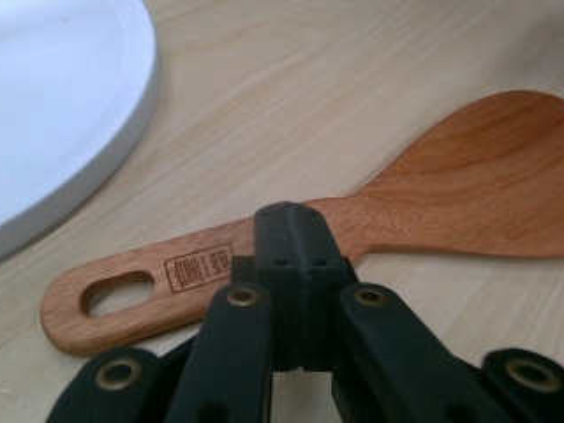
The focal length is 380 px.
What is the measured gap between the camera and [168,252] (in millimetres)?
108

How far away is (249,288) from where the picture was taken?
70 mm

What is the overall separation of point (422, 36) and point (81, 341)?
20.8 cm

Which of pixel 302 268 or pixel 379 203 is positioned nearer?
pixel 302 268

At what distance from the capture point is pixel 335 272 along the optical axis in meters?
0.075

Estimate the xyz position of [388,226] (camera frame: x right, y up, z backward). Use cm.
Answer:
(3.1, -0.4, -11.4)

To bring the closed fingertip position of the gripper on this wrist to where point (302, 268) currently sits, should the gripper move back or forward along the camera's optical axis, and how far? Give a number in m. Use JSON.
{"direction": "back", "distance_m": 0.038}

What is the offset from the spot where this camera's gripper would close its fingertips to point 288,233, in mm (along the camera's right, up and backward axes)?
(1, 1, 25)

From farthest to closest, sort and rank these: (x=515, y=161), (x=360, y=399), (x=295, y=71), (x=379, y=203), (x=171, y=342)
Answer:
1. (x=295, y=71)
2. (x=515, y=161)
3. (x=379, y=203)
4. (x=171, y=342)
5. (x=360, y=399)

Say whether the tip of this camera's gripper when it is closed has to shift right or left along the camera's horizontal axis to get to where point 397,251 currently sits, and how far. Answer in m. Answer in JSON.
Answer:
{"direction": "right", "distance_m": 0.036}

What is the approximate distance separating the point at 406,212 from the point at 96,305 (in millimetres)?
95

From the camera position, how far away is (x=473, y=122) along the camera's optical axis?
158 mm

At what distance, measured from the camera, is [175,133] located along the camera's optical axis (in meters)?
0.143

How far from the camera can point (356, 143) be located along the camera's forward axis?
0.154m

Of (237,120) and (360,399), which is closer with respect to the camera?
(360,399)

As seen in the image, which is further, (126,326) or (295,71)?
(295,71)

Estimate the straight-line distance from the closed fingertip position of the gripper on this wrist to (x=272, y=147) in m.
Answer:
0.046

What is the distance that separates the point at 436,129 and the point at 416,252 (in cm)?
5.4

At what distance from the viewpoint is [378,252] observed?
0.114 meters

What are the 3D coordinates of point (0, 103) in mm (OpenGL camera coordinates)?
(-100, 39, -126)

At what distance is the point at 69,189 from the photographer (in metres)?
0.114

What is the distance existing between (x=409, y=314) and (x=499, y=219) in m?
0.091

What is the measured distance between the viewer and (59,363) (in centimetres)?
9.4

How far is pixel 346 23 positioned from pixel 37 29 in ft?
0.481

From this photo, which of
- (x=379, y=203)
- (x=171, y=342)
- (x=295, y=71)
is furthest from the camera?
(x=295, y=71)

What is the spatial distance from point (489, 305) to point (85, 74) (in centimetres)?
16.2

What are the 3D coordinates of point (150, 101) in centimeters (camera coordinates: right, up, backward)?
(-5.1, 4.3, -14.4)
